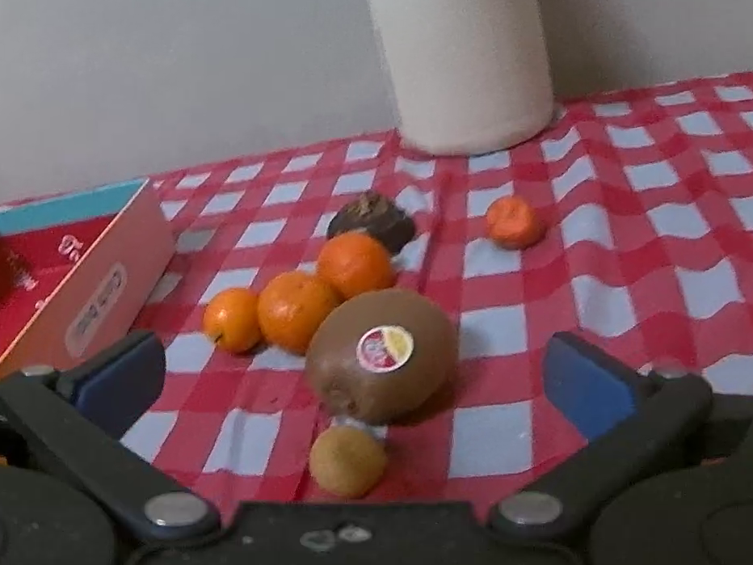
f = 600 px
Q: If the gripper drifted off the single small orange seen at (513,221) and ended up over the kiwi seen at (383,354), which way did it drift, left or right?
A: left
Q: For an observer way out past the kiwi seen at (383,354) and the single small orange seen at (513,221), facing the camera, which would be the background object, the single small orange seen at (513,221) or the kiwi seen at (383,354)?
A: the kiwi
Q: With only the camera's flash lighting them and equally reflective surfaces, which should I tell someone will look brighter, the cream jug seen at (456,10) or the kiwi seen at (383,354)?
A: the kiwi
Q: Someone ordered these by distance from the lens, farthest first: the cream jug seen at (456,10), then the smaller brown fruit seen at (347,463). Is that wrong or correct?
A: correct
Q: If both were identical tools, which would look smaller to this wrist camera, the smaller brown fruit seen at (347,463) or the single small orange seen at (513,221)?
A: the single small orange
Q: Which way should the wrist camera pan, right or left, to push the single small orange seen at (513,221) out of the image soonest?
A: left
